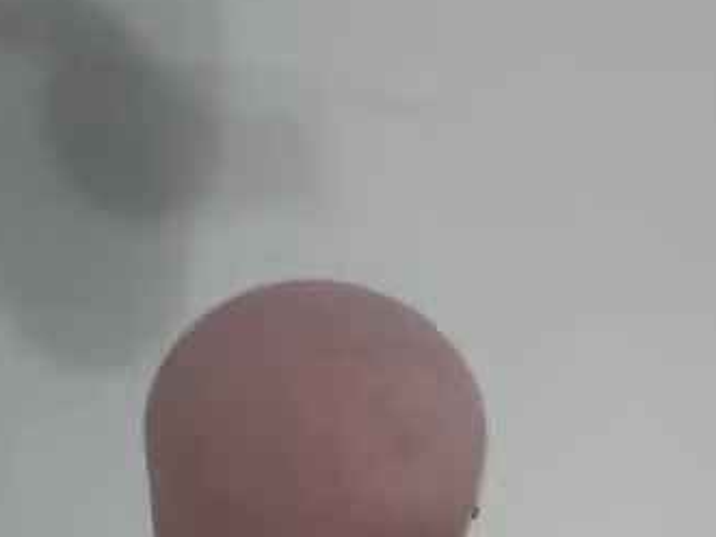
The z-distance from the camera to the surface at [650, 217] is 28.2 cm.
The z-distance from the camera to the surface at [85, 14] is 27.5 cm.
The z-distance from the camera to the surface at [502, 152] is 28.0 cm.
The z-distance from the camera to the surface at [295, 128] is 27.7 cm.
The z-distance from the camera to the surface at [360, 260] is 27.7 cm.
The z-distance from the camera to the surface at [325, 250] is 27.7 cm.
